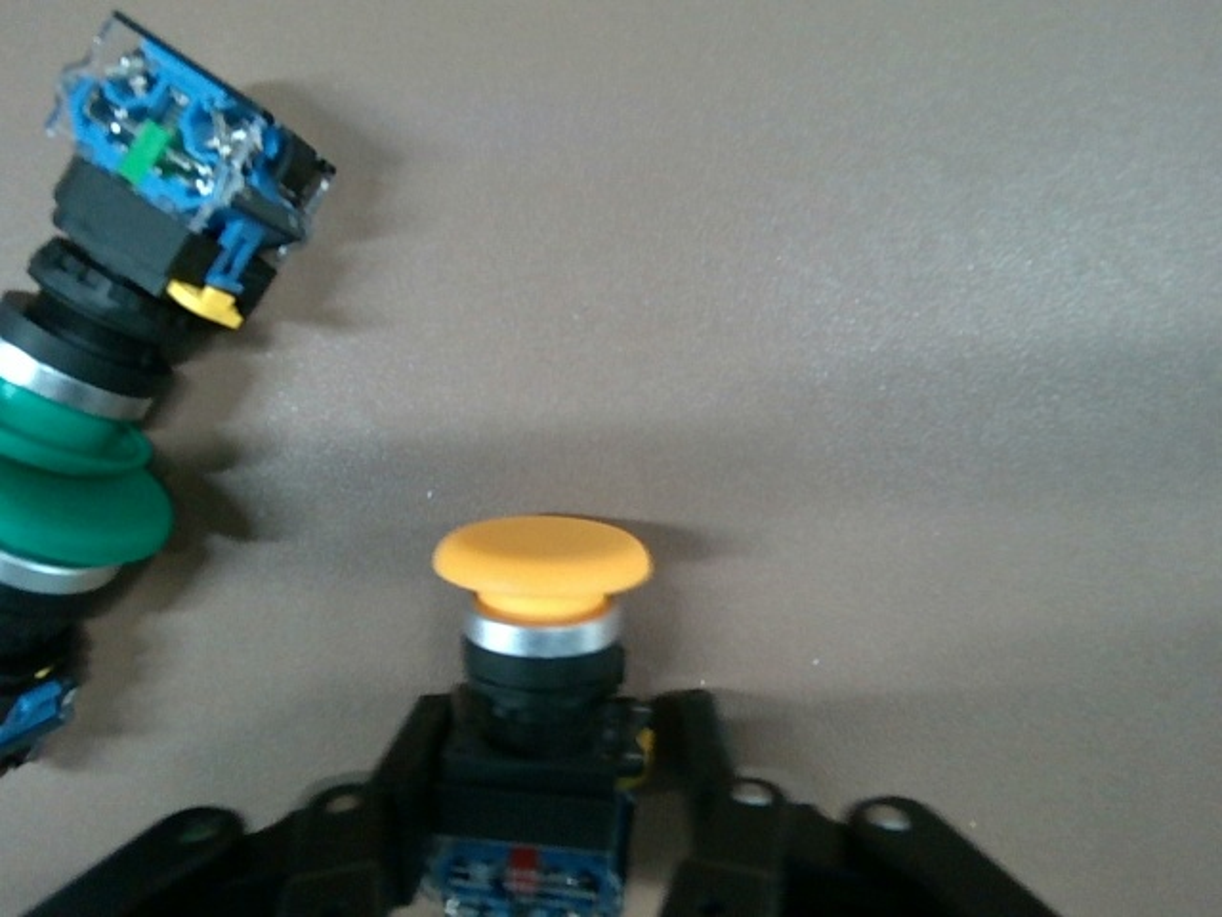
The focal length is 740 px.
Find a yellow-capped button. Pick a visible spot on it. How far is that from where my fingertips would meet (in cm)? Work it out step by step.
Where the fingertips would meet: at (566, 730), depth: about 16.4 cm
Yellow-capped button: at (541, 572), depth: about 12.6 cm
Ahead = object depth - fingertip depth = 12.6 - 16.4 = -3.8 cm
Right of the fingertips: about -0.2 cm
Down from the fingertips: about -4.1 cm
Straight-line distance = sqrt(ahead^2 + right^2 + down^2) = sqrt((-3.8)^2 + (-0.2)^2 + (-4.1)^2) = 5.6 cm
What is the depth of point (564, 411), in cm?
15.2
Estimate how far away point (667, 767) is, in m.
0.152
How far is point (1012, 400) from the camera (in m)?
0.142
